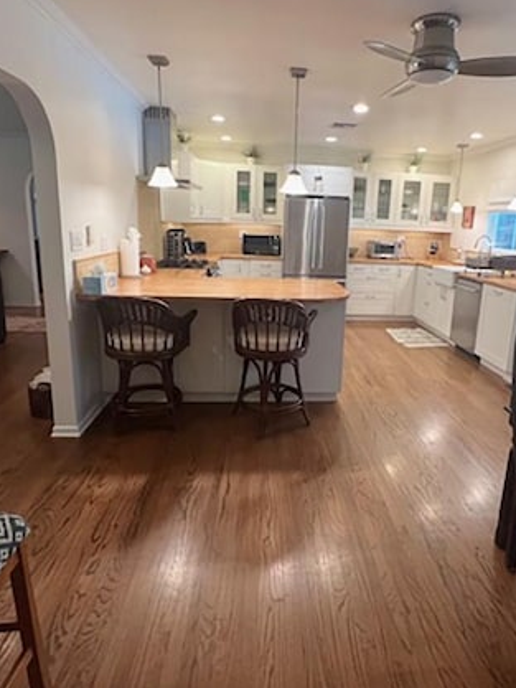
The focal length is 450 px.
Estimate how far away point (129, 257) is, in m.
3.809
